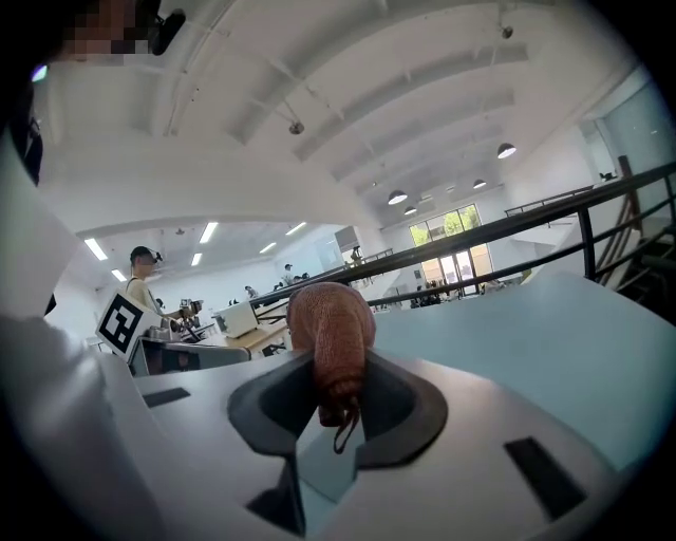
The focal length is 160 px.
depth to point <412, 202>	5.63 m
point <244, 135> distance from viewpoint	1.94 m
measured depth of point <238, 309>	1.22 m
lens-to-point <340, 166> distance	3.87 m
range to point <420, 186>	5.09 m
